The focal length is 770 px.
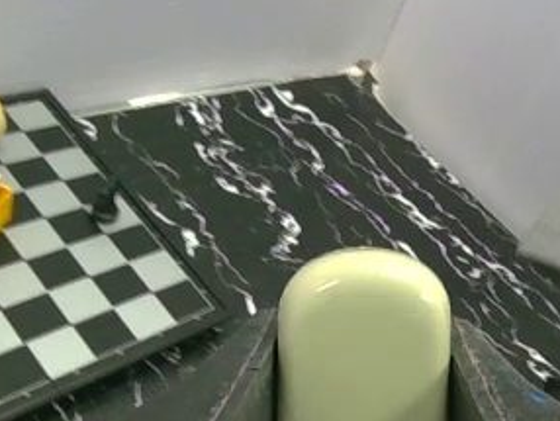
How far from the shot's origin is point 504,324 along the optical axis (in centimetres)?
75.2

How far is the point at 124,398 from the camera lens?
582 mm

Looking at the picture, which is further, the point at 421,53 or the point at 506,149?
the point at 421,53

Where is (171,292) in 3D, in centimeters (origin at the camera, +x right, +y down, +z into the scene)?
(-8.7, 6.8, 64.0)

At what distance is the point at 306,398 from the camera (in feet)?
0.39

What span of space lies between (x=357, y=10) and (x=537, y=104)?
10.24 inches

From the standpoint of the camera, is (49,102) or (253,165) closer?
(49,102)

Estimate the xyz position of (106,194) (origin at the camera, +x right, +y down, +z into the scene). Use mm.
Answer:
(-144, -13, 671)

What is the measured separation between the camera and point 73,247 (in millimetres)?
649

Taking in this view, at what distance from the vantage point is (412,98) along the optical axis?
1.01 m

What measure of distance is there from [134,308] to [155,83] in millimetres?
321

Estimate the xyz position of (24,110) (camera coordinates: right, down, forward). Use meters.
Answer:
(-0.236, -0.093, 0.753)

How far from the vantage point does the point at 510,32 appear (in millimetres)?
861

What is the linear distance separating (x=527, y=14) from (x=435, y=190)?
0.731ft

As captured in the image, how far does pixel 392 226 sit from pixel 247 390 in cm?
72.3

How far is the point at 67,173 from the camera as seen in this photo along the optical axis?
0.71 m

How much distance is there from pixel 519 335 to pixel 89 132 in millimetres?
474

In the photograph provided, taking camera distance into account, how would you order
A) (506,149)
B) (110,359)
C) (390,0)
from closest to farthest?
(110,359) → (506,149) → (390,0)

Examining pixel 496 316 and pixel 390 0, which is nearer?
pixel 496 316

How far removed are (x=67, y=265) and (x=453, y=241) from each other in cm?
40.5

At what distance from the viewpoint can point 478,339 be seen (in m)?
0.12

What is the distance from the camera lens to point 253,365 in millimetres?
114

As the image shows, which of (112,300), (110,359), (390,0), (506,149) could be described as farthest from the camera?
(390,0)
